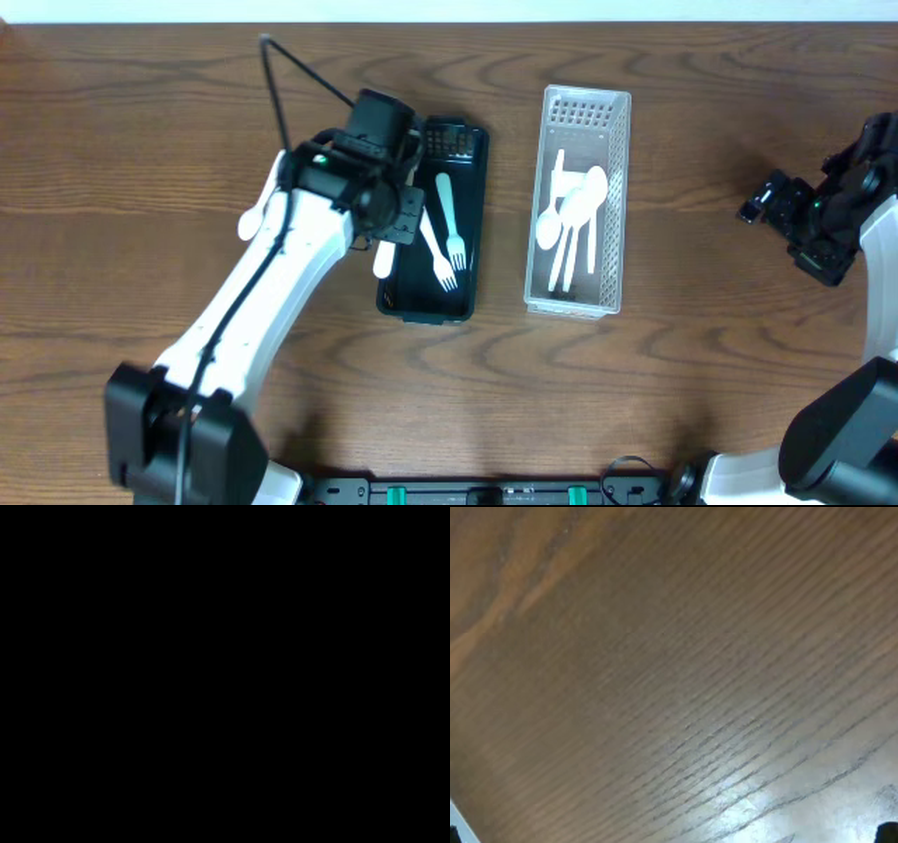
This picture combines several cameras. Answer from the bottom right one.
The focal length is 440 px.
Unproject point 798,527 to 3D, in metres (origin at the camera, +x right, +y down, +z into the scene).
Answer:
(0.054, -0.064, 0.195)

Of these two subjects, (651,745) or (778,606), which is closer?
(778,606)

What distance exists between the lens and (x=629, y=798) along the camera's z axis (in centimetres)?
24.2

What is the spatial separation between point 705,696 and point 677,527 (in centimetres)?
8.1

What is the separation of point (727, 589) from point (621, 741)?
0.320 ft

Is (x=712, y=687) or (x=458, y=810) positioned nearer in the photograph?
(x=712, y=687)

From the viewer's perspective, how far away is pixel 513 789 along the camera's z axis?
256 millimetres

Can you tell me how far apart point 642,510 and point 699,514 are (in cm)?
2.6

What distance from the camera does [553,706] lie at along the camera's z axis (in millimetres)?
238

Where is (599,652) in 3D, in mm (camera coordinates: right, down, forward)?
(-39, -12, 226)

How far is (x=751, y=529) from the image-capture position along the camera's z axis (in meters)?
0.20

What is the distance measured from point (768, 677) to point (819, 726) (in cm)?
3.5

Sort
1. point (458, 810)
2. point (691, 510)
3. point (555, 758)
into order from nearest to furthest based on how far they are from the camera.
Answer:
point (691, 510), point (555, 758), point (458, 810)

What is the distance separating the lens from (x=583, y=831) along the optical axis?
25.4 centimetres

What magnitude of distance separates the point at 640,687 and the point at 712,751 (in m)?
0.05

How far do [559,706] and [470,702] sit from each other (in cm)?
5.6

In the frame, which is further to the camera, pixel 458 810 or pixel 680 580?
pixel 458 810

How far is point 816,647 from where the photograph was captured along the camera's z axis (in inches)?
8.06

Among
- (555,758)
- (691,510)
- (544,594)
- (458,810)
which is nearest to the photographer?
(691,510)

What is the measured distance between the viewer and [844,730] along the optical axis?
211mm

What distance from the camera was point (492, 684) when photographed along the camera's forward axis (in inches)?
9.53

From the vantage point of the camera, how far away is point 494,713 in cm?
24.6

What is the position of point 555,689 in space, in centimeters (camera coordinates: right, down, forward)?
(-6.5, 0.8, 23.5)
